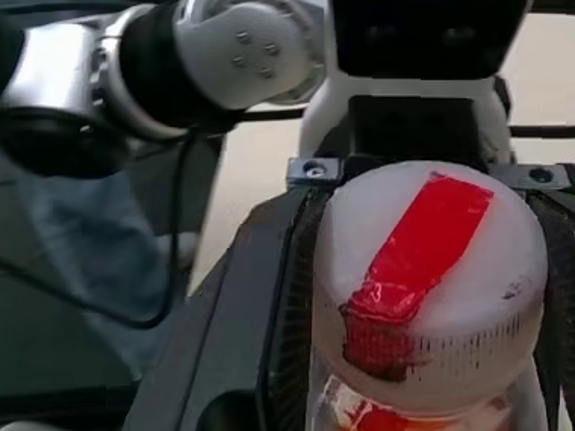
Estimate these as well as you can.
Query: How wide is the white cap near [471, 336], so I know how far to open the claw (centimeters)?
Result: 3.4
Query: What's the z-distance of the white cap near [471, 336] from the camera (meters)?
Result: 0.083
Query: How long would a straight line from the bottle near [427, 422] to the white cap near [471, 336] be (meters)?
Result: 0.024
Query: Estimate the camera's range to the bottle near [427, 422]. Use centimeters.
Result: 9.7
